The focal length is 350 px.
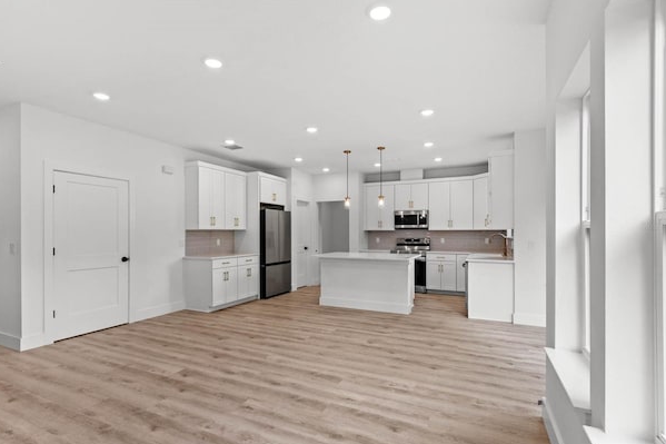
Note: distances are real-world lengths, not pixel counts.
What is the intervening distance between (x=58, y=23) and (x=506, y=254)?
6.35 m

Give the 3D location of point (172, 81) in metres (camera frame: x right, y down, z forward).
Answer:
(-1.52, -1.32, 3.33)

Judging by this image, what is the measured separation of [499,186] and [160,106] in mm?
4681

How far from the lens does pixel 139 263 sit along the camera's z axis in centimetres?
515

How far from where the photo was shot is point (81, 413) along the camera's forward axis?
8.14 feet

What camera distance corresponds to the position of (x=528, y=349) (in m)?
3.92

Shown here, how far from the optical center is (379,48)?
2761 millimetres

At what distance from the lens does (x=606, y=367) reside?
4.15ft

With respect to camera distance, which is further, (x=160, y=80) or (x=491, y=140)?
(x=491, y=140)

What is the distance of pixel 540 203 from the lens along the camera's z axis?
498 cm

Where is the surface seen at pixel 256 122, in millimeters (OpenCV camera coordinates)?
(-1004, -1289, 4617)

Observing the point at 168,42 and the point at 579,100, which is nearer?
the point at 579,100

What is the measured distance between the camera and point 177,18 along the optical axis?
7.68 feet

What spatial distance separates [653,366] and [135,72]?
3892 mm

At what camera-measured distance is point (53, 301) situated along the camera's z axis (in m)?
4.13

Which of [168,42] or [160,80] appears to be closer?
[168,42]

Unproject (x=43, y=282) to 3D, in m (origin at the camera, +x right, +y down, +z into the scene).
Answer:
(-3.36, 0.70, 4.03)

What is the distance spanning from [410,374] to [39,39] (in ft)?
13.1

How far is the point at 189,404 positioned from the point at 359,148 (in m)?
4.57

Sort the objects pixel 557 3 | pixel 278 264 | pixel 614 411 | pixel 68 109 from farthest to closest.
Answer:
pixel 278 264 → pixel 68 109 → pixel 557 3 → pixel 614 411

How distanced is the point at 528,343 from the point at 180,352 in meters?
3.93

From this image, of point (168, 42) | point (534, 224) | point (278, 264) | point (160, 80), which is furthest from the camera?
point (278, 264)

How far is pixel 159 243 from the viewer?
548cm
